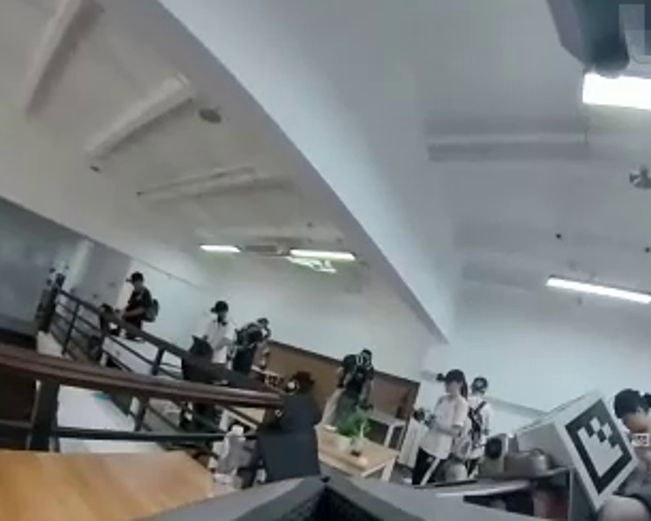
The distance from the camera to pixel column 338, row 340 is 4.76 metres.
The distance from the camera to pixel column 370, row 101 is 1.73 metres.
The distance from the camera to pixel column 133, row 150 is 4.19 metres.
The distance from the camera to pixel column 274, row 231 is 5.04 metres.
